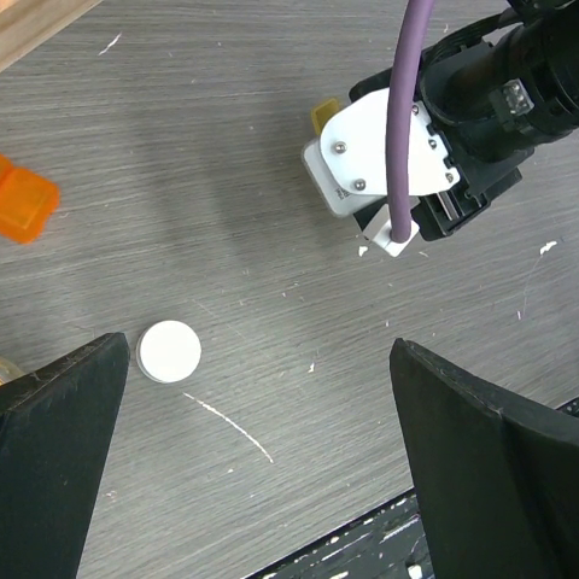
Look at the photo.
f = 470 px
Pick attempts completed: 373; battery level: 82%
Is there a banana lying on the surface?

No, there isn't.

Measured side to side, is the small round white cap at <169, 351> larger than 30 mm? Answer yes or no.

Yes.

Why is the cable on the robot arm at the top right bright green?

The cable is actually purple, not green.

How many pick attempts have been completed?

373 pick attempts have been completed.

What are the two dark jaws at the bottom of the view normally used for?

Gripping and picking up objects.

